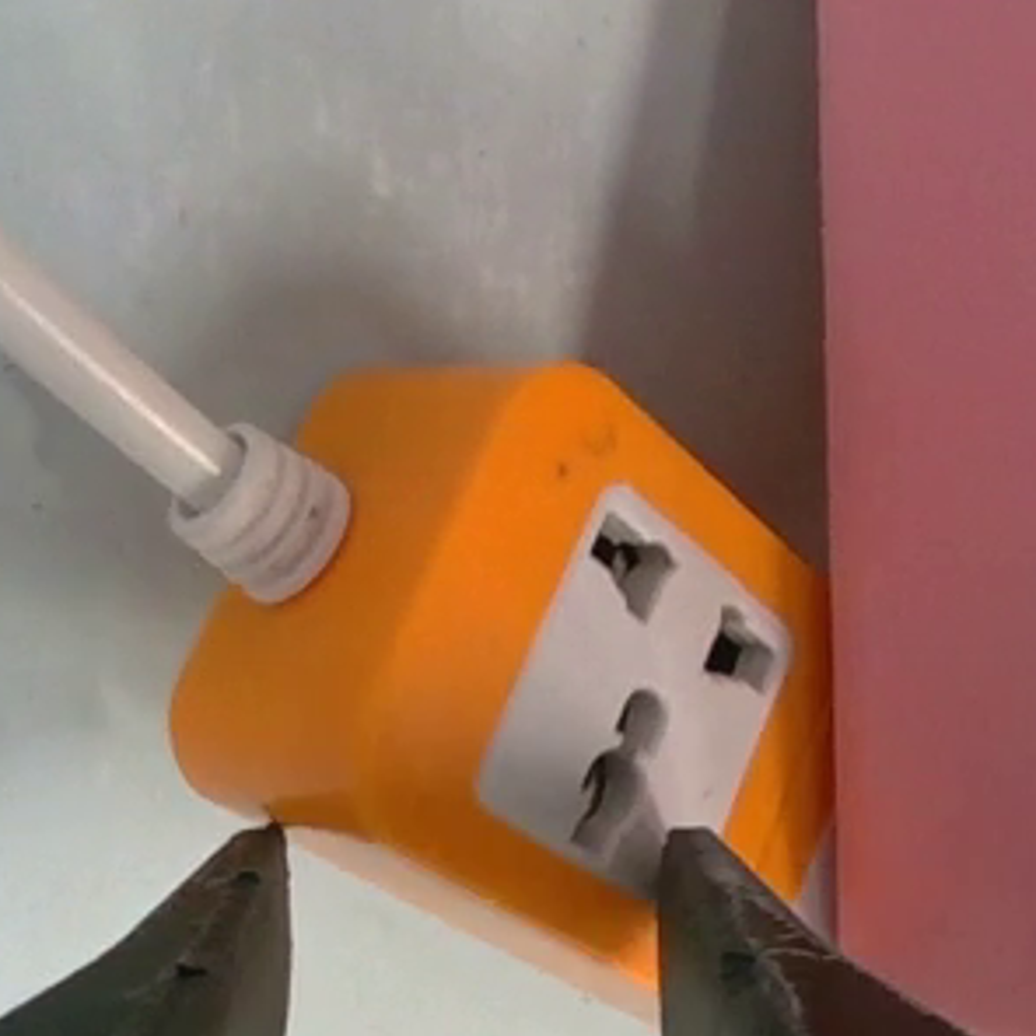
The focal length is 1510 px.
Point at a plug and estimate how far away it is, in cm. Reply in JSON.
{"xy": [526, 694], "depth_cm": 13.6}
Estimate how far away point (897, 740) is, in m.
0.156
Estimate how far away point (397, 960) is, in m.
0.197
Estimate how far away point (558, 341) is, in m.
0.168
